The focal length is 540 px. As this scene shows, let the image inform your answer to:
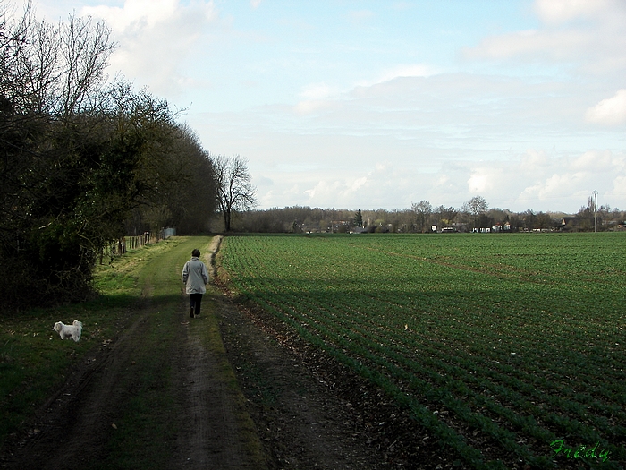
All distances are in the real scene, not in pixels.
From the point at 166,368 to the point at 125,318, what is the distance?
6.39m

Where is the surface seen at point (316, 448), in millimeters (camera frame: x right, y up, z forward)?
(38, -2605, 6617)

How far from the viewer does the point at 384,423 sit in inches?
290

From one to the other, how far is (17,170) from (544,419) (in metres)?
8.54

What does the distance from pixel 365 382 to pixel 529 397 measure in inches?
101

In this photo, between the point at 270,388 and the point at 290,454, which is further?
the point at 270,388

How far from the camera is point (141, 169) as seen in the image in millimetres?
19453

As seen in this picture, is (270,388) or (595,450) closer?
(595,450)

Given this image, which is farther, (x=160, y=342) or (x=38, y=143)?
(x=160, y=342)

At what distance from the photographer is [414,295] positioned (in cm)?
2075

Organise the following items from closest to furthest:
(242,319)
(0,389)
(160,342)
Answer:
(0,389), (160,342), (242,319)

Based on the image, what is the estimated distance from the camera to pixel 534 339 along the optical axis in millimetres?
12523

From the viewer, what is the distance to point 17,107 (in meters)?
8.52

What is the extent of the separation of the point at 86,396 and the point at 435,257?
4013 centimetres

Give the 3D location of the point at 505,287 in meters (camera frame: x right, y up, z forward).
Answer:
(8.71, -2.38, 24.44)

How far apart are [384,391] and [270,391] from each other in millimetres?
1889

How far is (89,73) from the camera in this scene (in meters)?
19.2

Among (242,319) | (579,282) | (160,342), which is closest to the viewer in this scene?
(160,342)

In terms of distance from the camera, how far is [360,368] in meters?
9.74

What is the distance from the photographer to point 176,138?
72.5ft

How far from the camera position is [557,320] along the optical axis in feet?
50.5

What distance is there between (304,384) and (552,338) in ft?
21.5

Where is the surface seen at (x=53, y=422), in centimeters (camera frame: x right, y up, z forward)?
(-339, -244, 706)
